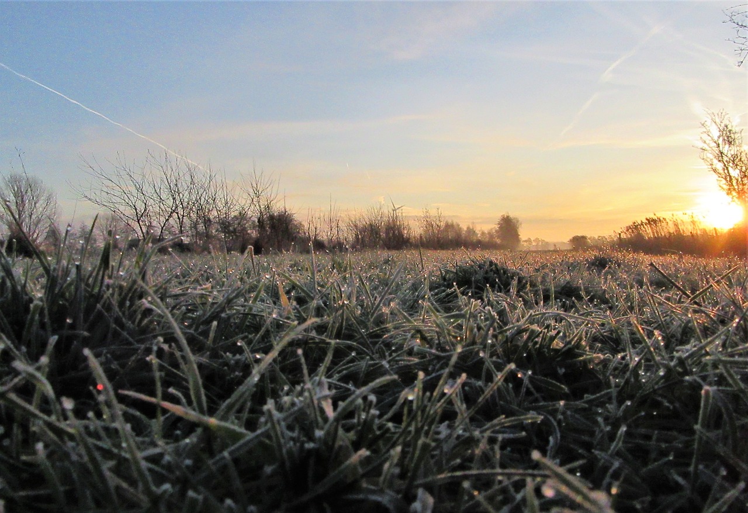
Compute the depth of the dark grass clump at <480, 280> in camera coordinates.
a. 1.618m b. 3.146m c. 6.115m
a
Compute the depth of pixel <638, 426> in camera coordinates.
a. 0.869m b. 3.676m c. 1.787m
a
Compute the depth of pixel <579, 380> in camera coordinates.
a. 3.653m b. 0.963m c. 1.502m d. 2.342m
b
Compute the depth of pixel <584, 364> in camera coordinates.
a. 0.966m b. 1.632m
a
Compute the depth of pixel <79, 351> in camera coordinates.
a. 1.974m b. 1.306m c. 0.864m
c
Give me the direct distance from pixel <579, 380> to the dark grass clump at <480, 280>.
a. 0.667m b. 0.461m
a
